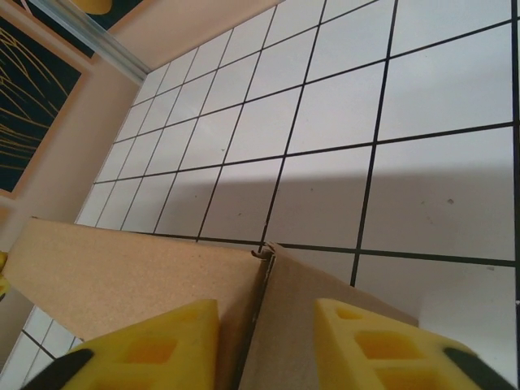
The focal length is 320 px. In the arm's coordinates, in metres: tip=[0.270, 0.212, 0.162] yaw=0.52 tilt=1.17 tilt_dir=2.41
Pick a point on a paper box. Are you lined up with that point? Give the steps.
Paper box: at (123, 269)
Spot straight below the gripper: (271, 318)
Gap right in the image ~ -0.079 m
Gap up in the image ~ 0.034 m
Image right, in the arm's axes = (cos(yaw), sin(yaw)) = (cos(0.52), sin(0.52)) = (0.868, 0.497)
Image up, in the arm's axes = (-sin(yaw), cos(yaw)) = (-0.497, 0.868)
Move = gap right * image right + gap up * image up = -0.079 * (0.868, 0.497) + 0.034 * (-0.497, 0.868) = (-0.085, -0.010) m
New position = tip + move = (0.270, 0.212) + (-0.085, -0.010) = (0.185, 0.202) m
Length of the move = sqrt((-0.085)**2 + (-0.010)**2) = 0.086 m
Lined up (within 0.02 m)? 0.086 >= 0.02, so no
